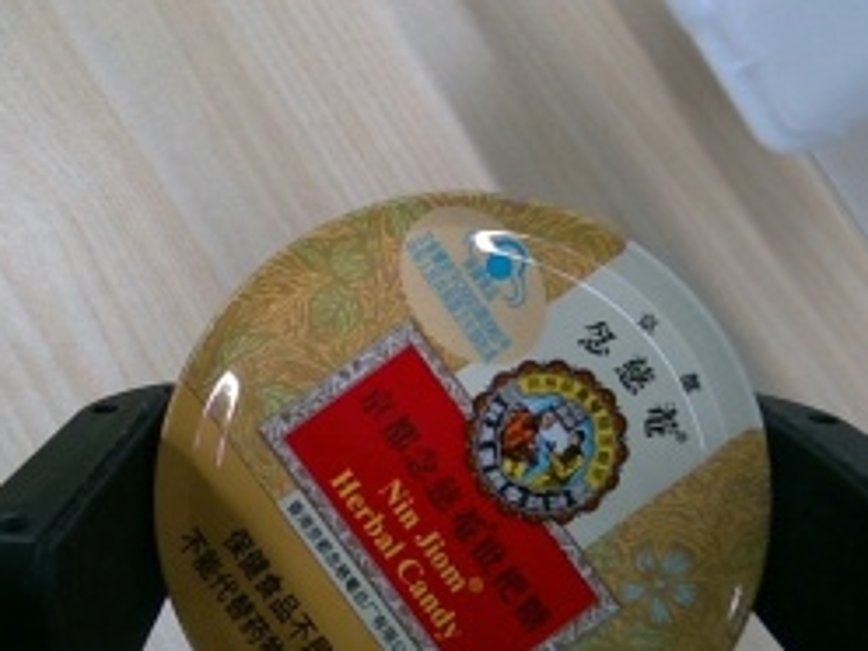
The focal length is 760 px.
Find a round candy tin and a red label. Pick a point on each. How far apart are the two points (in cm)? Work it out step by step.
Round candy tin: at (463, 495), depth ≈ 7.3 cm
Red label: at (491, 586), depth ≈ 7.3 cm
Gap across the image ≈ 0.9 cm
Depth gap = 7.3 - 7.3 = 0.0 cm
Total distance = √(gap across the image² + depth gap²) = √(0.9² + 0.0²) = 0.9 cm
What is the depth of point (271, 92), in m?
0.165
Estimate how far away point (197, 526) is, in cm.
7.3
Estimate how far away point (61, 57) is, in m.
0.166
